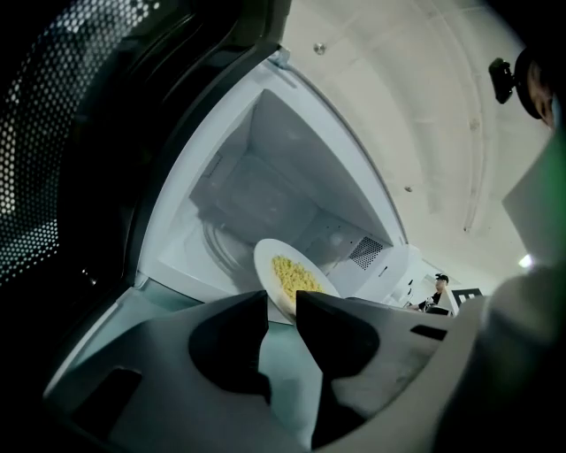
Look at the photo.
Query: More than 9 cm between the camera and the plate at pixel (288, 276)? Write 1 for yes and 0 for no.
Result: 1
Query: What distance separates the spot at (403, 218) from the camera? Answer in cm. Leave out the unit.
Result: 16.8
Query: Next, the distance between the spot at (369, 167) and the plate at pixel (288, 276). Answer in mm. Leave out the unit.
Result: 150
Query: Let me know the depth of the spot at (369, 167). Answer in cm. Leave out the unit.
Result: 12.4
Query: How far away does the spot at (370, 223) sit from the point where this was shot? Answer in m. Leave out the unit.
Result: 0.203
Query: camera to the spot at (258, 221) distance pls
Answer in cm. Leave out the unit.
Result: 40.3
